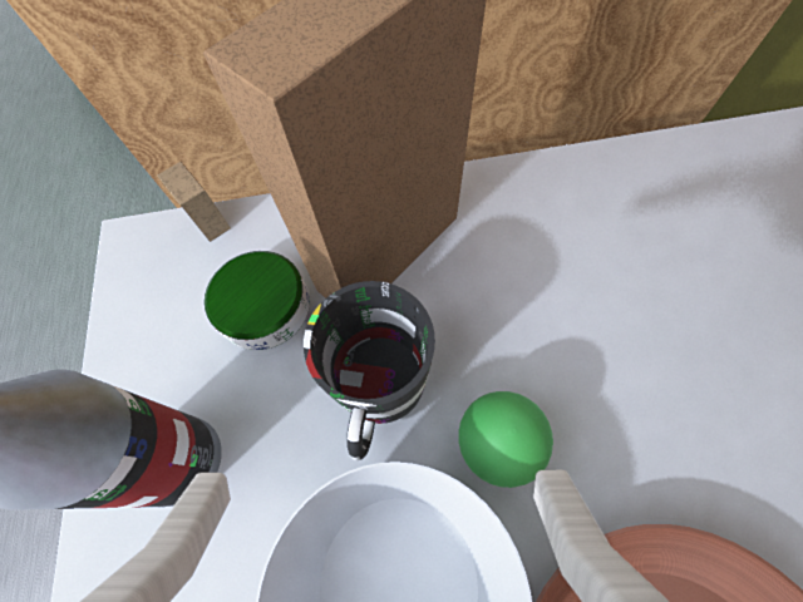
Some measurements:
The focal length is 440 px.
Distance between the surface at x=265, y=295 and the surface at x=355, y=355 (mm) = 92
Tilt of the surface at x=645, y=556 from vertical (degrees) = 55
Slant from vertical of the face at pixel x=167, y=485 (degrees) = 0
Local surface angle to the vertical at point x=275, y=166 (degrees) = 0
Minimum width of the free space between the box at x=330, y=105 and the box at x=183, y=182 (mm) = 117
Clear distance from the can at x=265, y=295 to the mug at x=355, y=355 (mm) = 46
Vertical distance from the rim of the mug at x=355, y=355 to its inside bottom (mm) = 91
